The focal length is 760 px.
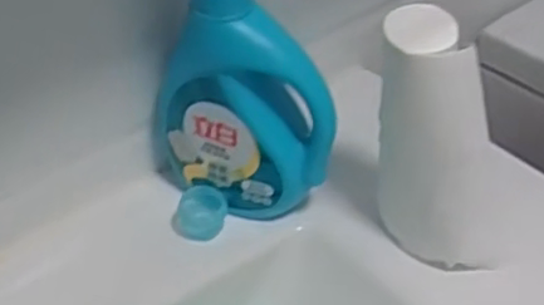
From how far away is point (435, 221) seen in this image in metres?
0.595

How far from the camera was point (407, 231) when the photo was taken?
0.627m

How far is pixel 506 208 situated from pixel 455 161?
3.74 inches

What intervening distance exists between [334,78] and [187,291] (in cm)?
31.4

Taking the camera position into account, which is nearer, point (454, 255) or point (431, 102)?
point (431, 102)

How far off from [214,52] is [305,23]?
28.0cm

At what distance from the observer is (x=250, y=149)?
614 mm

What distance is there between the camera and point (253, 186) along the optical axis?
2.095ft

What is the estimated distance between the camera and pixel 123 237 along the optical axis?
2.218ft

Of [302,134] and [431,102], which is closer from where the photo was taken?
[431,102]

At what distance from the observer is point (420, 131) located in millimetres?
553

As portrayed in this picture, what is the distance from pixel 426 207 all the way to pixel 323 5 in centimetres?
32.0

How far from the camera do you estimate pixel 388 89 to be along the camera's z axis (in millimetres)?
565

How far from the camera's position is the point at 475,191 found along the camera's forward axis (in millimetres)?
580

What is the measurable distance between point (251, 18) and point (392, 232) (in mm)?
220

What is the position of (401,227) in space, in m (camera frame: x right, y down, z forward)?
(0.106, 0.063, 0.631)

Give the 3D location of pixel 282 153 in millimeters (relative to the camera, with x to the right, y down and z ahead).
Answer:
(7, 1, 614)

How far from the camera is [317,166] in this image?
0.624m

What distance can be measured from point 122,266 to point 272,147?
181 millimetres

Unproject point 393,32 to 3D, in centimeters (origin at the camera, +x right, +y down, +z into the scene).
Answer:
(8.2, -8.2, 53.6)
